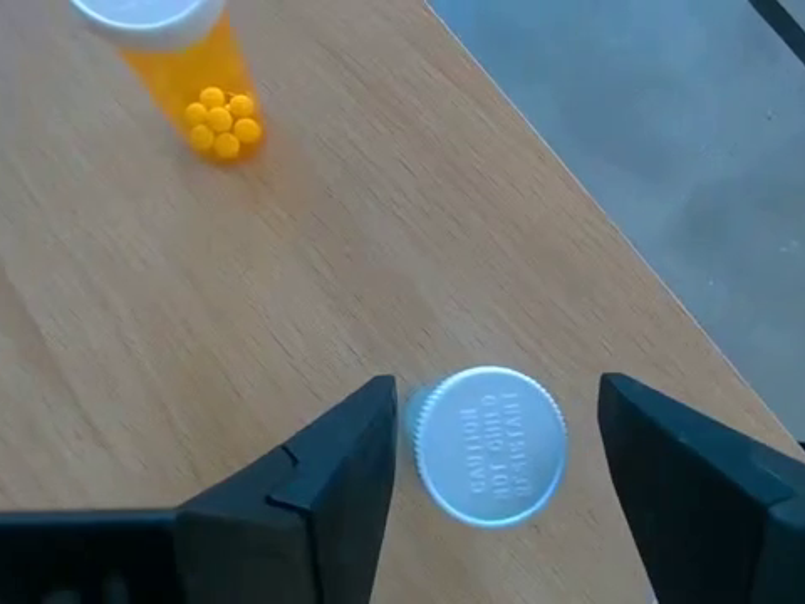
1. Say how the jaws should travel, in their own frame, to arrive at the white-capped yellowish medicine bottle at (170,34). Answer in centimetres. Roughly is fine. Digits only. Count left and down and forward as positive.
6, -7, 1
